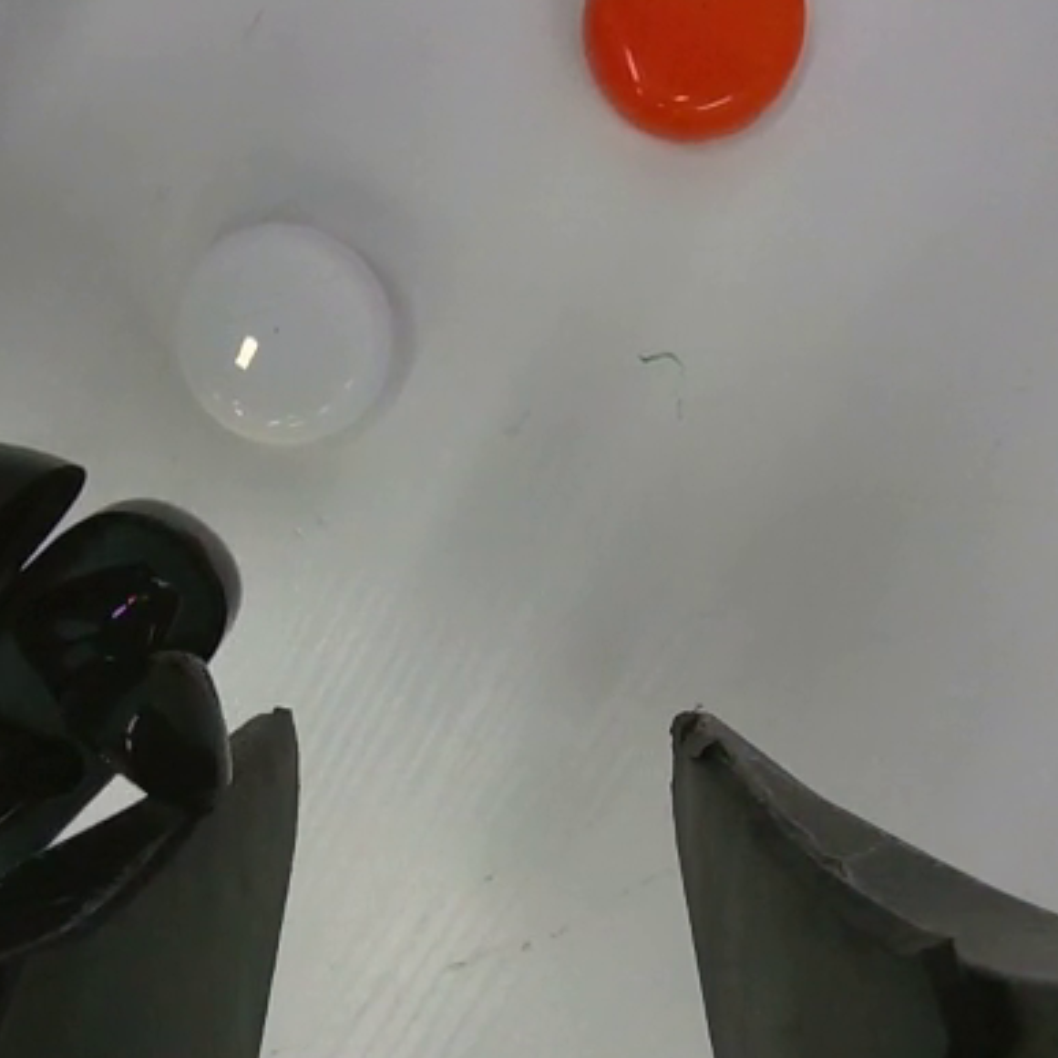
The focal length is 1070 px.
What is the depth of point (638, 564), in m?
0.26
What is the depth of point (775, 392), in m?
0.26
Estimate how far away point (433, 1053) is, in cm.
27.9
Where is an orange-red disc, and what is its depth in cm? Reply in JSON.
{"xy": [695, 36], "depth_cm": 22.9}
